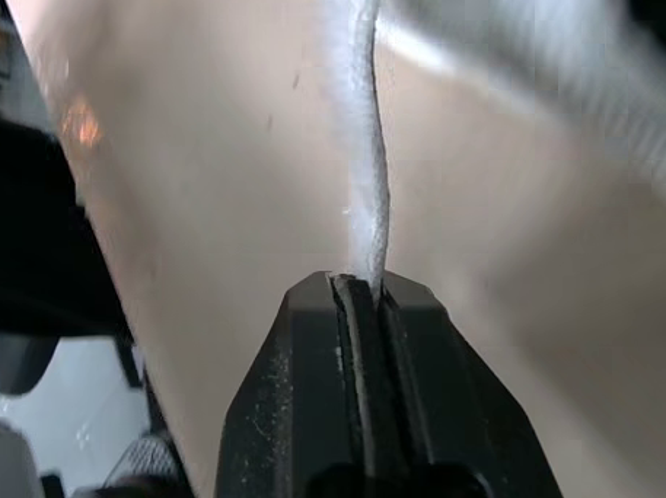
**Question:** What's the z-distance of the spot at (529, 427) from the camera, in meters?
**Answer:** I'd say 0.066 meters.

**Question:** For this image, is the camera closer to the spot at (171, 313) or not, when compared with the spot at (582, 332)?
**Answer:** Nope

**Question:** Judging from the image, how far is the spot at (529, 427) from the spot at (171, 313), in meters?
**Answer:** 0.144 meters or so.

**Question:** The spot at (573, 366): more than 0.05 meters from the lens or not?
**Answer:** Yep

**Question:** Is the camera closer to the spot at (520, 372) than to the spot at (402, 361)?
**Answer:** Nope

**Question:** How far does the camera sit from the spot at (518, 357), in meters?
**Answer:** Looks like 0.113 meters.

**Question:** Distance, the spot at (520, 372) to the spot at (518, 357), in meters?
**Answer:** 0.003 meters

